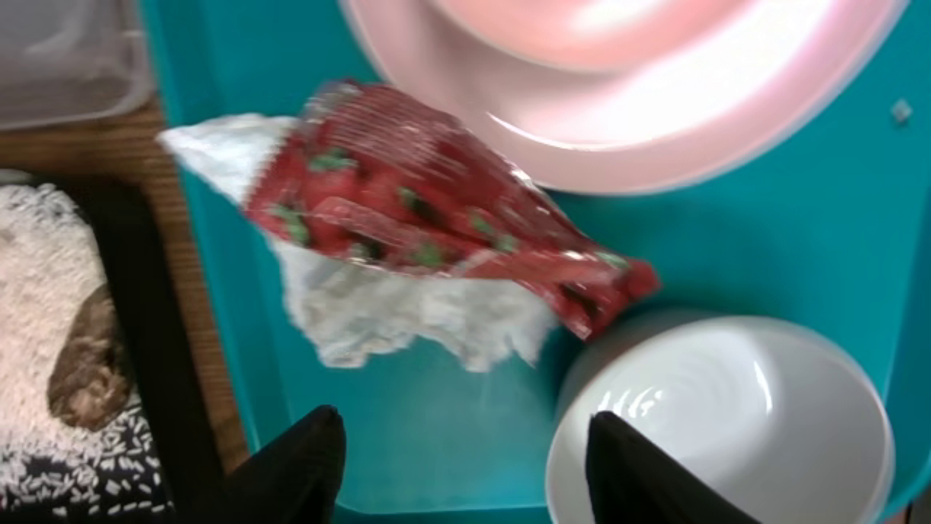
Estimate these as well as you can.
> Which side of the image should the pink plate at pixel (648, 128) move toward to become horizontally centred?
(1) left
(2) right
(1)
> To get to the pink plate at pixel (648, 128), must the red wrapper at pixel (383, 189) move right or left in the picture?
(1) right
(2) left
(1)
> The round whitish bowl at pixel (738, 390) remains still. In the picture, must the pink plate at pixel (648, 128) travel down or up to get to it?
(1) down
(2) up
(1)
